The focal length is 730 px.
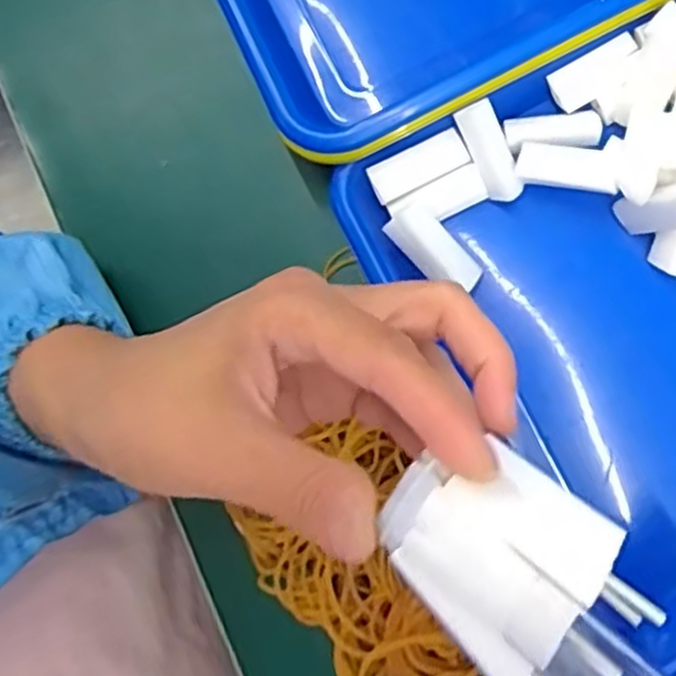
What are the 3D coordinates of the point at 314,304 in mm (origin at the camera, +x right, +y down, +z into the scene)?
(-4, -13, 227)

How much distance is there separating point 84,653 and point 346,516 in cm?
12.7

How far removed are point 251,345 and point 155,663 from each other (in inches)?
5.55

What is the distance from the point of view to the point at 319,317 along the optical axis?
0.738 ft

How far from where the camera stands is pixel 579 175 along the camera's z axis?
303 millimetres

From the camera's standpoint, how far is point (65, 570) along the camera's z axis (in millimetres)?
294

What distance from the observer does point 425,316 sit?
0.790ft

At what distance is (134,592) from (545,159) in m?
0.23

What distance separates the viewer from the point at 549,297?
1.072ft

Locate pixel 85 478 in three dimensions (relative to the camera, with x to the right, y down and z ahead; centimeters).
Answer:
(-8.5, 4.3, 31.1)

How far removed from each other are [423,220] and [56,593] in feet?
0.60

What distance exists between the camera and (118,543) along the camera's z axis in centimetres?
32.0

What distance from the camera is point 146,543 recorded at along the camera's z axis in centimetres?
34.0

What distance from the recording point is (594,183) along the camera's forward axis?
301 millimetres

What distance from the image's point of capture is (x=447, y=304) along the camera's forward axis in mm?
240

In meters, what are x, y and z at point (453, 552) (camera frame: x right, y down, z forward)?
(0.032, 0.051, 0.203)

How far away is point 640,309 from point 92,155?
0.31 meters

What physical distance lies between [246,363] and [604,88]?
205mm
